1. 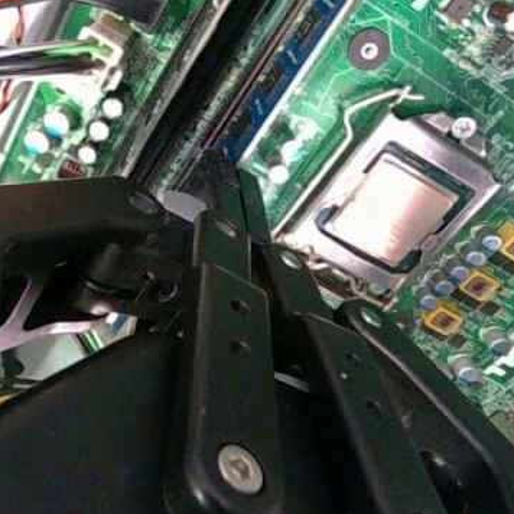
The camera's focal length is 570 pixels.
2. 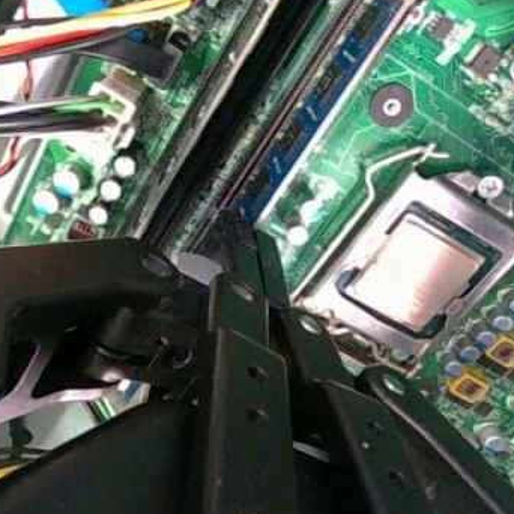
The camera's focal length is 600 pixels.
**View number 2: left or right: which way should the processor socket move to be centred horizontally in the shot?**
left

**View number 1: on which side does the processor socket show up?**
right

